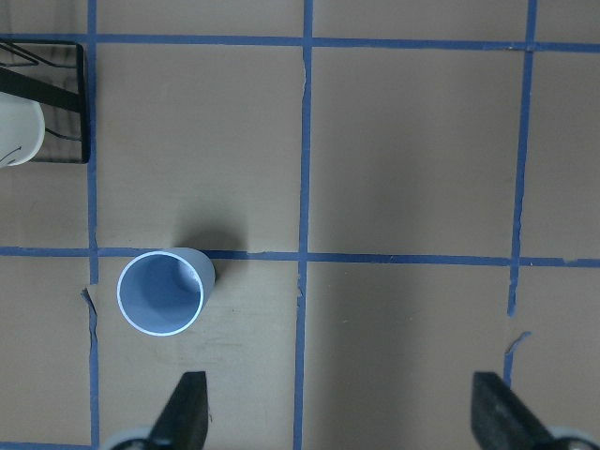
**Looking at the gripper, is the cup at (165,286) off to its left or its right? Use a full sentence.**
With the gripper as reference, the cup at (165,286) sits to the left.

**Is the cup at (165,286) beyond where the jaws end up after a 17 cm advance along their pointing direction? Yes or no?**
Yes

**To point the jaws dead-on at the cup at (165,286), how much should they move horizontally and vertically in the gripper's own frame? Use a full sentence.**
In gripper coordinates, pointing the fingers straight at the cup at (165,286) calls for a shift of 16.3 cm to the left and 4.2 cm down.

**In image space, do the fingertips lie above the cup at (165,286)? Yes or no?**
No.

